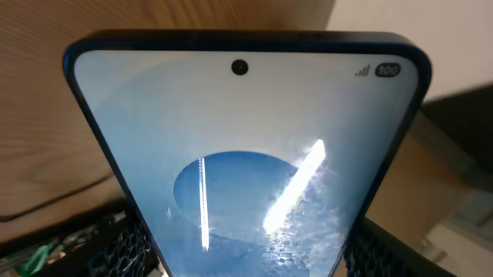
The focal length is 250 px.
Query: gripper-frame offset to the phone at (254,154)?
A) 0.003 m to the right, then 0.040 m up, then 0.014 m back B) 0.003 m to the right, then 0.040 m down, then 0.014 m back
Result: A
